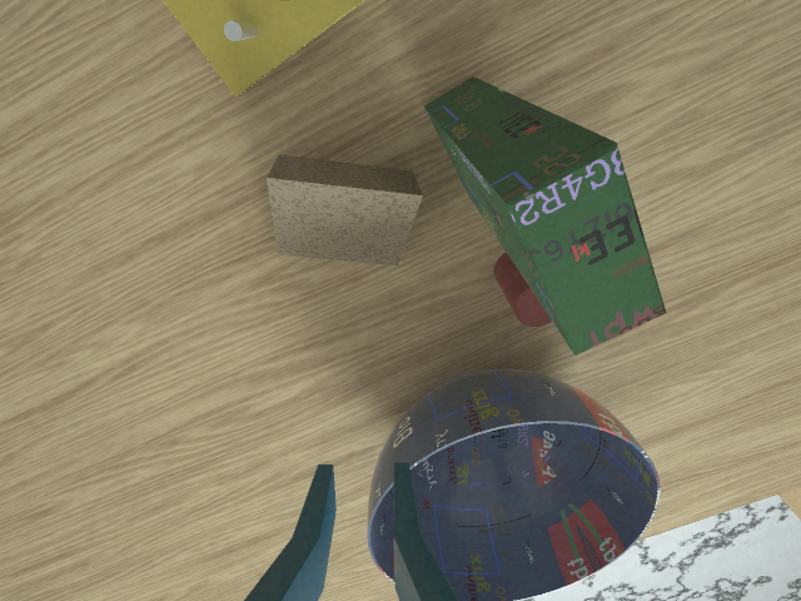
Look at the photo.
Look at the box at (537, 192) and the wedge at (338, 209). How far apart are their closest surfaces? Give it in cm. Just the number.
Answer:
1.9
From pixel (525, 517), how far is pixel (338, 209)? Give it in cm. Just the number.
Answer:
25.1
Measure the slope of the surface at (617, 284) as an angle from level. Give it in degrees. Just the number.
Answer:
0
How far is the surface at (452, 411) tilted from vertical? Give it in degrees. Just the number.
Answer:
8
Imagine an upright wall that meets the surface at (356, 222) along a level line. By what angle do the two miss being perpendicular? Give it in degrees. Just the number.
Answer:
36
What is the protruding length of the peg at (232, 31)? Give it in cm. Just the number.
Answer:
3.1
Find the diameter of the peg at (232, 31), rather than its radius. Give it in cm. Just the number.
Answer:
0.6
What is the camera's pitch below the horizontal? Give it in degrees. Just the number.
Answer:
59
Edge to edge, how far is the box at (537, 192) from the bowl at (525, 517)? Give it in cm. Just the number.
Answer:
8.0
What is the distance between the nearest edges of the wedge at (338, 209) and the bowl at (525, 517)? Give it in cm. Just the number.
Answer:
7.2
